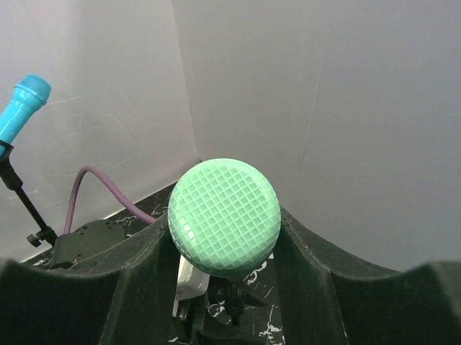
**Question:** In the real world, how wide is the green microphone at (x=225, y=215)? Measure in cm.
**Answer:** Around 4.4 centimetres across.

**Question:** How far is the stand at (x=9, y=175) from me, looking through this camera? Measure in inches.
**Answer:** Somewhere near 18.7 inches.

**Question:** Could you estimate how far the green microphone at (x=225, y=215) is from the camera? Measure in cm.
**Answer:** Somewhere near 10.2 centimetres.

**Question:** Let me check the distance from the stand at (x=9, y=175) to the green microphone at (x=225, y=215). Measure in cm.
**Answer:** About 52.9 centimetres.

